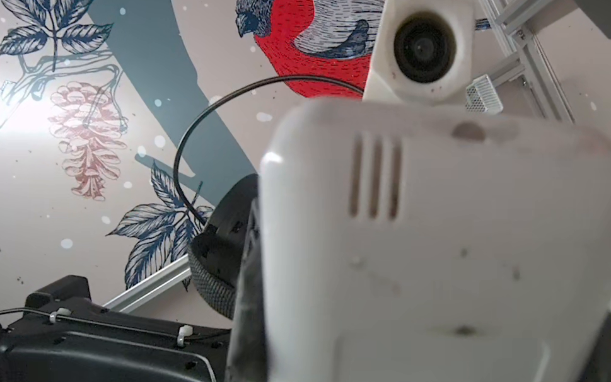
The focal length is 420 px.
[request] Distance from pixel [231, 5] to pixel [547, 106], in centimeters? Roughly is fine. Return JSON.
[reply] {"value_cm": 52}
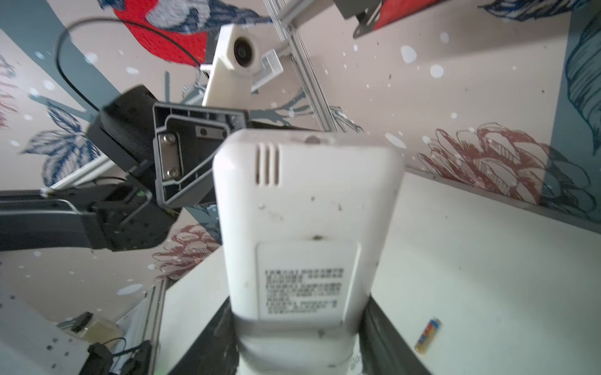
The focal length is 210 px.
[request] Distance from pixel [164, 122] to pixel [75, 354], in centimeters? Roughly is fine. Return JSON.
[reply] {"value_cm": 46}
